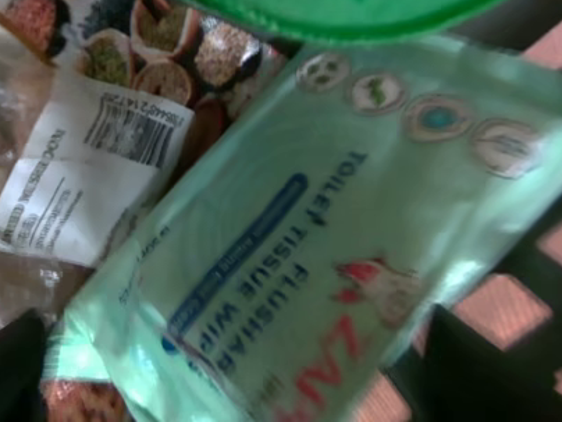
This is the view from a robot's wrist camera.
(1) Do you know how wide the barcode label seen at (127,134) is? Tell me briefly.
Solution: In reality, the barcode label seen at (127,134) is 1 cm wide.
(2) What's the depth to the packet seen at (408,148)? Tell me briefly.
Solution: The distance between the lens and the packet seen at (408,148) is 9 cm.
(3) The barcode label seen at (127,134) — real length? Tell me briefly.
Solution: The longest visible dimension of the barcode label seen at (127,134) is 2 cm.
(4) Please report the distance between the lens and the barcode label seen at (127,134). Tell me briefly.
Solution: Measured from the camera, the barcode label seen at (127,134) is 11 cm away.
